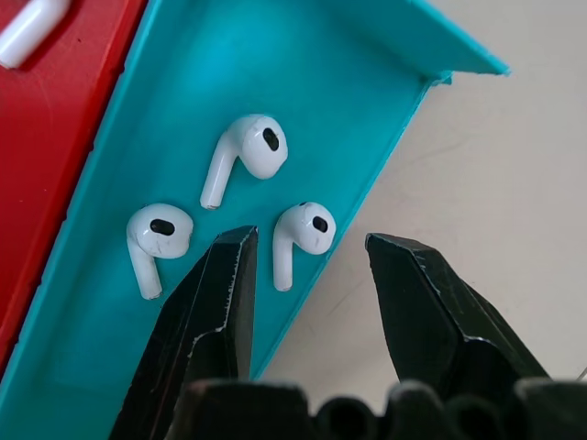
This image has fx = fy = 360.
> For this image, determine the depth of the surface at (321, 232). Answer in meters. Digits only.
0.112
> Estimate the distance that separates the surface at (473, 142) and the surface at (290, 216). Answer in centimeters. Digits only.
7.1
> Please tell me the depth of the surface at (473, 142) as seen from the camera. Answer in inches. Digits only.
5.0
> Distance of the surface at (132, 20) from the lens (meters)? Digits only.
0.082
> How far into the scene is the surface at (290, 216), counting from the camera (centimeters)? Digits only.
11.4
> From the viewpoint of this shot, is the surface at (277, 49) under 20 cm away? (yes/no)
yes
